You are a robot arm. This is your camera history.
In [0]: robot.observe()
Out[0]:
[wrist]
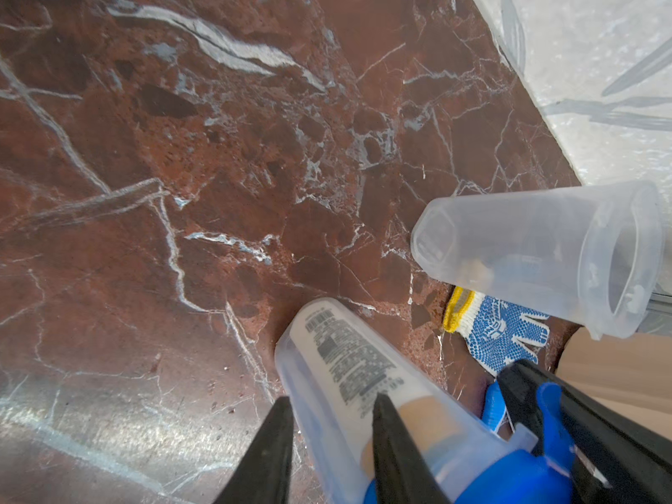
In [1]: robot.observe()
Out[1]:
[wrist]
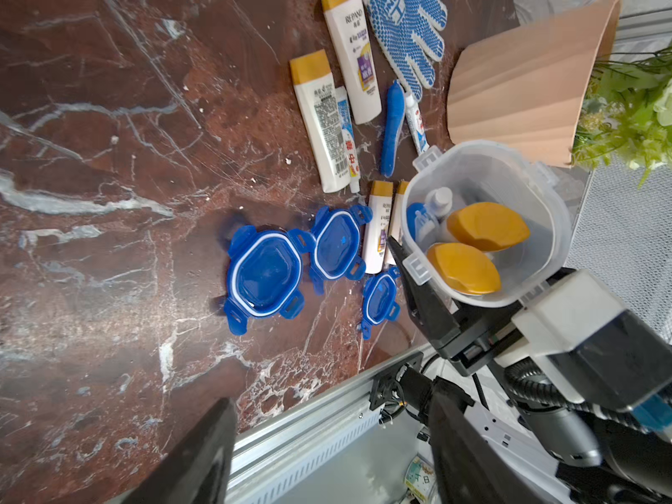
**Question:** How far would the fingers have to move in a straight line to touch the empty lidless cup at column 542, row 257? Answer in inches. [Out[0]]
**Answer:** Estimated at 5.7 in.

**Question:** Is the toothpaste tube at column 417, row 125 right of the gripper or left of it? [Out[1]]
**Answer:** right

